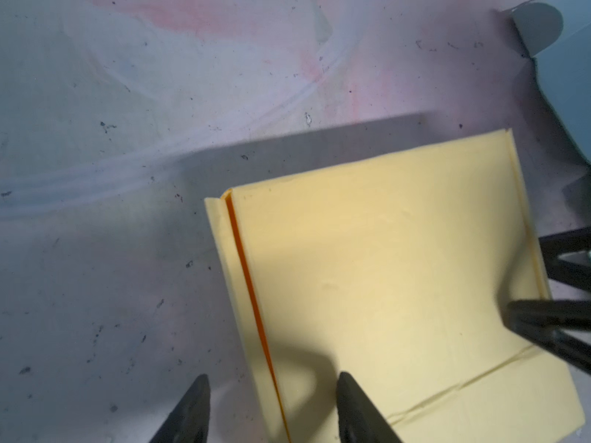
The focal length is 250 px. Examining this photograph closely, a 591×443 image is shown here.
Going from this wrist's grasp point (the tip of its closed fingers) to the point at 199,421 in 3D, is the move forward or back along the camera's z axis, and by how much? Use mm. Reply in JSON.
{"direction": "back", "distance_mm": 19}

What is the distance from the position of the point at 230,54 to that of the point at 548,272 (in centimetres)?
21.5

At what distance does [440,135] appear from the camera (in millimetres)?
194

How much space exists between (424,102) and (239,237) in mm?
175

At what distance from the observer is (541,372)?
5.23 inches

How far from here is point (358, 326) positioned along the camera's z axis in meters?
0.103

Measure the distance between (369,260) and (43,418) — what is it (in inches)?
6.33

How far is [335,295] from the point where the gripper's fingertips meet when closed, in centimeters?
4.1

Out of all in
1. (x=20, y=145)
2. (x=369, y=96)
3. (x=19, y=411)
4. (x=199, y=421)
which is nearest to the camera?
(x=199, y=421)

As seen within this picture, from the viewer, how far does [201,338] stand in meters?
0.121

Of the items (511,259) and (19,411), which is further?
(511,259)

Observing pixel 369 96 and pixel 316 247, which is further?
pixel 369 96

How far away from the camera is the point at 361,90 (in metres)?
0.181

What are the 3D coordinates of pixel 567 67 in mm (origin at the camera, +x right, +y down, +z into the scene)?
(223, -118, 243)

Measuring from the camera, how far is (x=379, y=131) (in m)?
0.179

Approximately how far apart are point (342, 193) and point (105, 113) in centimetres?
13.0

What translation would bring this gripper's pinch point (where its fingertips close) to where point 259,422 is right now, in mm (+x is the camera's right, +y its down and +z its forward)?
(-8, 40, 32)

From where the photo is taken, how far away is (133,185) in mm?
125

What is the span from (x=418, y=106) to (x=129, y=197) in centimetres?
19.7

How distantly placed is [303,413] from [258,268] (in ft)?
0.175

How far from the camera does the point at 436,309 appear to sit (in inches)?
4.62

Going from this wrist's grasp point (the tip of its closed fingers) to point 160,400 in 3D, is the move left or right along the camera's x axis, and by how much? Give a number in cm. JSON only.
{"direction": "left", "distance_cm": 5.6}

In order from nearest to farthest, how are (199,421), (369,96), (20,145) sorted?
(199,421), (20,145), (369,96)

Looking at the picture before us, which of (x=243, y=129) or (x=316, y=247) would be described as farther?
(x=243, y=129)

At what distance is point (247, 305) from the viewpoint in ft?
0.283

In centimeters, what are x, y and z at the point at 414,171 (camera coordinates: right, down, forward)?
(5.5, -2.1, 12.6)

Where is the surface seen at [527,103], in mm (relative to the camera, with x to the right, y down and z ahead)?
(182, -86, 226)
